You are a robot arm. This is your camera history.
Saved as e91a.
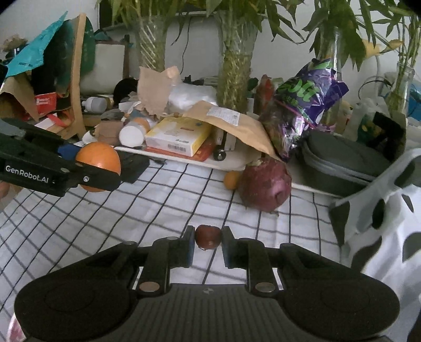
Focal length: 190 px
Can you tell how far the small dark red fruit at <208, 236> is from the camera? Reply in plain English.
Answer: 12.4 cm, roughly.
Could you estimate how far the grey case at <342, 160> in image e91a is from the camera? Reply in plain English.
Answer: Somewhere near 26.0 cm.
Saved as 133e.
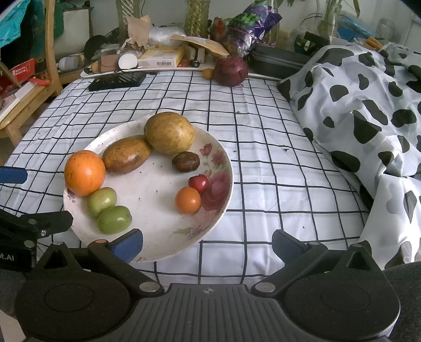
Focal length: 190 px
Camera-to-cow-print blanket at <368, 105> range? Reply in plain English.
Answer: The depth is 28.1 cm.
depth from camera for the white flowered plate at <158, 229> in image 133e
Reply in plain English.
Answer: It's about 20.1 cm away.
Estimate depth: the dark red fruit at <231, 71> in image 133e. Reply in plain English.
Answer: Close to 37.0 cm.
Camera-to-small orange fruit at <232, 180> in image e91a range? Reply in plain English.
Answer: Looks like 31.0 cm.
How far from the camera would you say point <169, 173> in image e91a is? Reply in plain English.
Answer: It's roughly 34.5 cm from the lens.
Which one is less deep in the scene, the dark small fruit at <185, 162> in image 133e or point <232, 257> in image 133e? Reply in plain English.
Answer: Point <232, 257> in image 133e is in front.
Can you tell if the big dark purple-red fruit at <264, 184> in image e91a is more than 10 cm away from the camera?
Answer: yes
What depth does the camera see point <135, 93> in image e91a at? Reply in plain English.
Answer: Point <135, 93> in image e91a sits about 69.3 cm away.
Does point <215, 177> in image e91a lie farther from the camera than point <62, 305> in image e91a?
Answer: yes
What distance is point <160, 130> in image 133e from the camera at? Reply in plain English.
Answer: 22.1 cm from the camera.
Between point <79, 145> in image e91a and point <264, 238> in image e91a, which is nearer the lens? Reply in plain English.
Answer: Point <264, 238> in image e91a is nearer.
